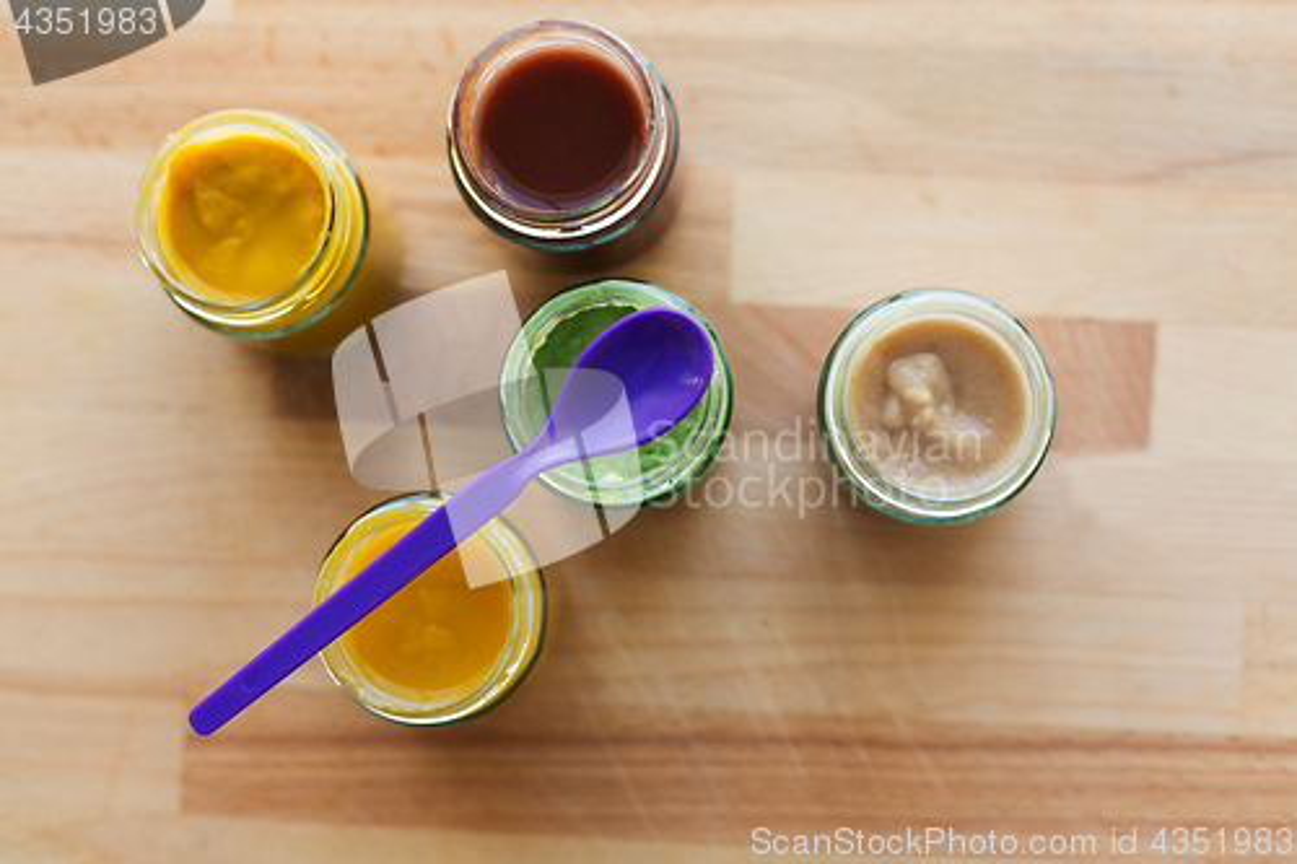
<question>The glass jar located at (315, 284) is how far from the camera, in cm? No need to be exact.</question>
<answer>28 centimetres.</answer>
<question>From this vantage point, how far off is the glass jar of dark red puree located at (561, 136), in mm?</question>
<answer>292 millimetres.</answer>
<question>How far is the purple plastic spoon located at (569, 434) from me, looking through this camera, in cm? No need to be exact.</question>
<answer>29 centimetres.</answer>
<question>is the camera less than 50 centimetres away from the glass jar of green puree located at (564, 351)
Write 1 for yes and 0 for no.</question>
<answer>1</answer>
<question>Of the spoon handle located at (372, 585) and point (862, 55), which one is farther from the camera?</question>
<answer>Point (862, 55).</answer>
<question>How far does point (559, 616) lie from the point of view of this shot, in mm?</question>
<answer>316 millimetres.</answer>
